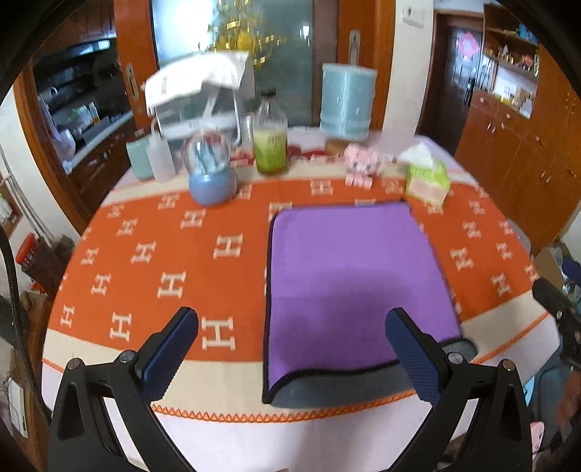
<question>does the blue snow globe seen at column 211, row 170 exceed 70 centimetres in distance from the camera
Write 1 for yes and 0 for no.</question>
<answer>0</answer>
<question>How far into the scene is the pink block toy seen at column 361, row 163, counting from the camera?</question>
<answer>Approximately 43.9 centimetres.</answer>
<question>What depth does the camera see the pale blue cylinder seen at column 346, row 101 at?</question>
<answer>Approximately 43.3 centimetres.</answer>
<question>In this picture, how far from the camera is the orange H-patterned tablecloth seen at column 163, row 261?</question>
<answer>Approximately 34.8 centimetres.</answer>
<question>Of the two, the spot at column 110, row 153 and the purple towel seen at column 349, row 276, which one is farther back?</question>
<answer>The spot at column 110, row 153.</answer>
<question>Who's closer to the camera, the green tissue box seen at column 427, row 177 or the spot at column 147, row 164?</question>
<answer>The green tissue box seen at column 427, row 177.</answer>
